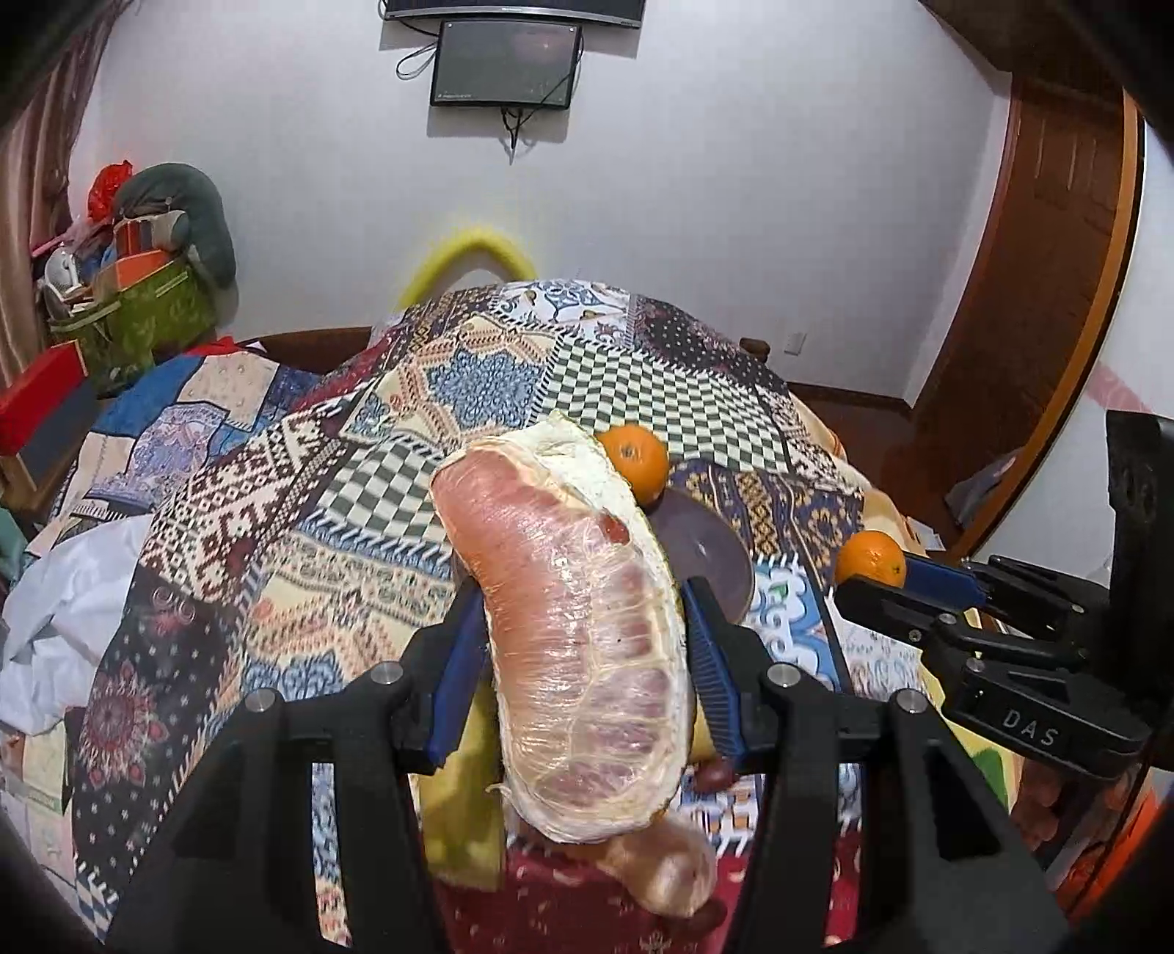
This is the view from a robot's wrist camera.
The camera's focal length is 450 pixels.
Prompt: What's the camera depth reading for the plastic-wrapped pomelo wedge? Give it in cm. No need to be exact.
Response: 11 cm.

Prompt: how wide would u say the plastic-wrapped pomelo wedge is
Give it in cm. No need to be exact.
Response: 5 cm.

